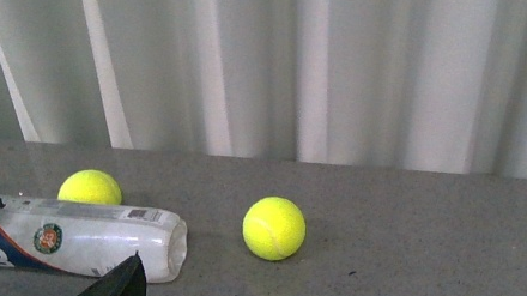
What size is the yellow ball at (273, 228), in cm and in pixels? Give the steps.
Real size ~ 6.8 cm
Endpoints: (273, 197), (273, 260)
Apparent size = 260 - 197 = 63 px
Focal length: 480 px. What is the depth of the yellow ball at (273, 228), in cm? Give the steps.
Distance from the camera = focal length * real size / apparent size = 480 * 6.8 / 63 = 51.8 cm
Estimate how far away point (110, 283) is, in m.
0.087
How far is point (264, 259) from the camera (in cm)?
53.2
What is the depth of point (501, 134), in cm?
70.8
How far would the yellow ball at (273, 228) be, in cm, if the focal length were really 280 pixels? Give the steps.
Distance from the camera = focal length * real size / apparent size = 280 * 6.8 / 63 = 30.2 cm
